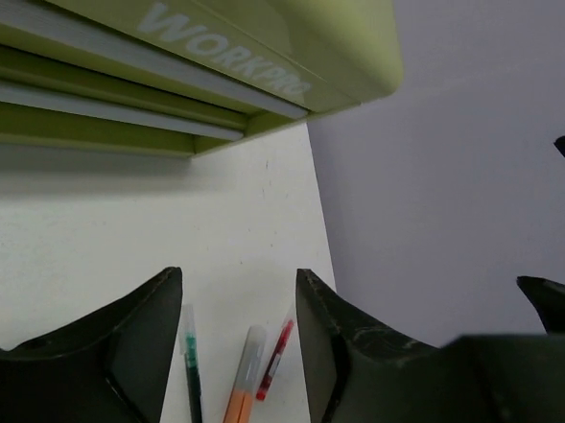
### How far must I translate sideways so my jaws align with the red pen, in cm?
right by 5.1

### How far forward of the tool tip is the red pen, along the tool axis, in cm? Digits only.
13.0

